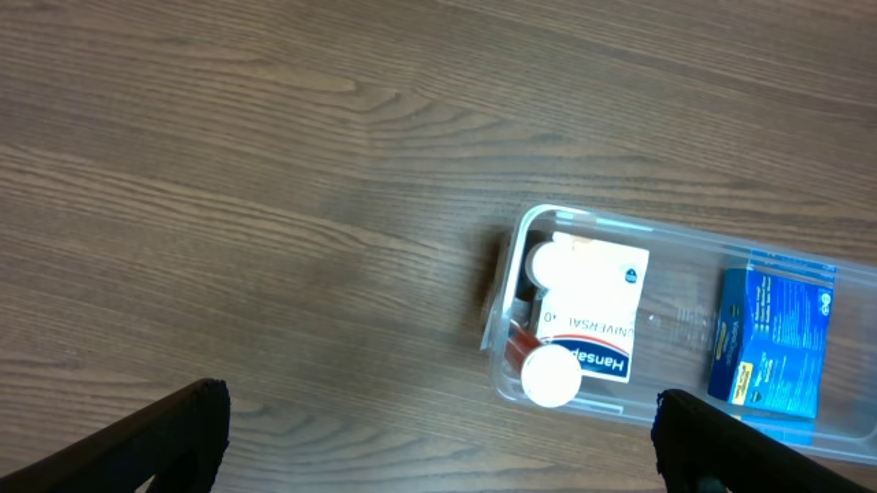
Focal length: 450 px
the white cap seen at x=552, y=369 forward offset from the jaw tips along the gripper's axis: 12 centimetres
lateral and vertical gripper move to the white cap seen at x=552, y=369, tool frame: 6 centimetres to the right; 10 centimetres down
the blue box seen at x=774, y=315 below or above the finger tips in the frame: above
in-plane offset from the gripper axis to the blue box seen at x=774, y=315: 28 centimetres to the right; 14 centimetres down
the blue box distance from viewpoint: 36 centimetres
